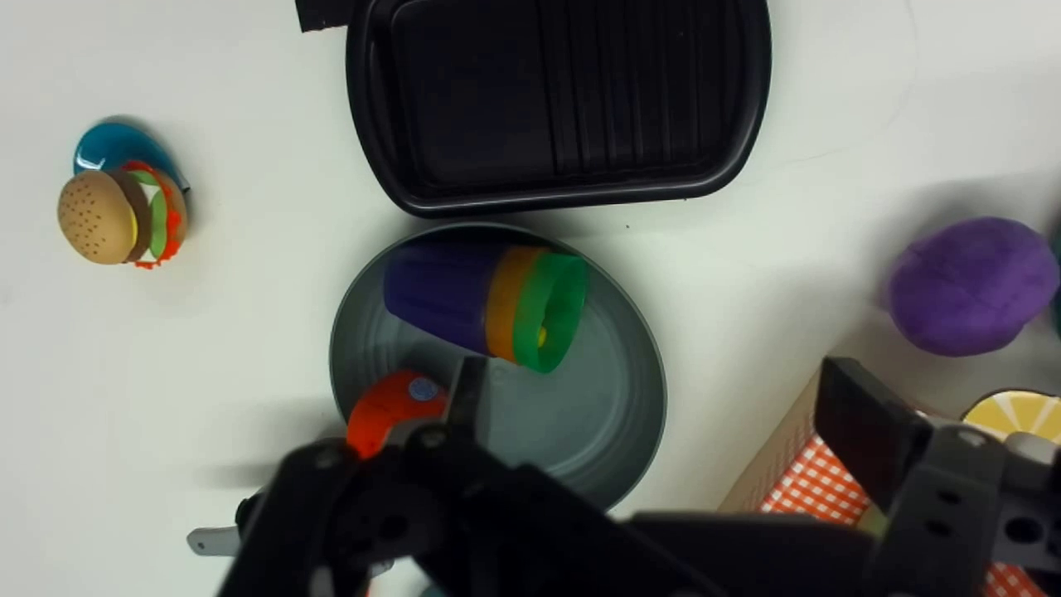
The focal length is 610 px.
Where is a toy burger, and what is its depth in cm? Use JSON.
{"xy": [123, 210], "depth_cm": 42.6}
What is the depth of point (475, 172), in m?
0.420
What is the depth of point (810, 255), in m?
0.392
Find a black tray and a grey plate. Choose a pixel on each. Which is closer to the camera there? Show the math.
Black tray: pixel (535, 104), depth: about 39.6 cm
Grey plate: pixel (573, 419), depth: about 46.2 cm
Depths: 39.6 < 46.2
Answer: black tray
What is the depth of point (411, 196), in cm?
40.8
